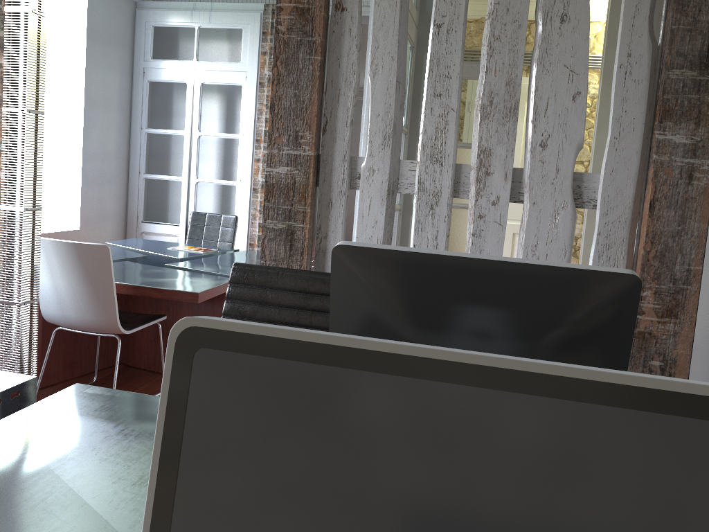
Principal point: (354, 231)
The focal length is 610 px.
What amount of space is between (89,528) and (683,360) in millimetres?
1756

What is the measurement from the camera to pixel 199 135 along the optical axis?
18.7 ft

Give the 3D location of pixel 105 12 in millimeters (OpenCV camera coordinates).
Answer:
(-2167, -1904, 5336)

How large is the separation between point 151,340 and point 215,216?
5.00 ft

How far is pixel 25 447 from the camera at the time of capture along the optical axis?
124 cm

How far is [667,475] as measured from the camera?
0.38 m

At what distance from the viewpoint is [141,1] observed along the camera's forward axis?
5.75m

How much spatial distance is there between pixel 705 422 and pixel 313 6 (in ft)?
6.52

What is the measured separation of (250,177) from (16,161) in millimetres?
3163

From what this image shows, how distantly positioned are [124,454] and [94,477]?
10cm

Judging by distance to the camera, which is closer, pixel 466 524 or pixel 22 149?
pixel 466 524

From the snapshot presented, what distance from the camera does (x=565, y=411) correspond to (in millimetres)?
392

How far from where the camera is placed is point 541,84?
2017 millimetres

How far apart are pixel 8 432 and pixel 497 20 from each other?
180cm

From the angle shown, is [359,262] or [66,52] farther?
[66,52]

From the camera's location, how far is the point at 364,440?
415mm

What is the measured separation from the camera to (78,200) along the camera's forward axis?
5.25 m

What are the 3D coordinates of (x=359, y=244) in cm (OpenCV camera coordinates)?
(1, 2, 102)

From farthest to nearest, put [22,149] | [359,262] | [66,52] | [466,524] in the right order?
[66,52], [22,149], [359,262], [466,524]

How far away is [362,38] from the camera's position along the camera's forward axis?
24.7ft

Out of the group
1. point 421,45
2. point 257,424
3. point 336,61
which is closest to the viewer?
point 257,424

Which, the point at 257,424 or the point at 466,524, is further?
the point at 257,424

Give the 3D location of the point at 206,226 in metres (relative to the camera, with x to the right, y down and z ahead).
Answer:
(-1.24, -0.05, 5.13)
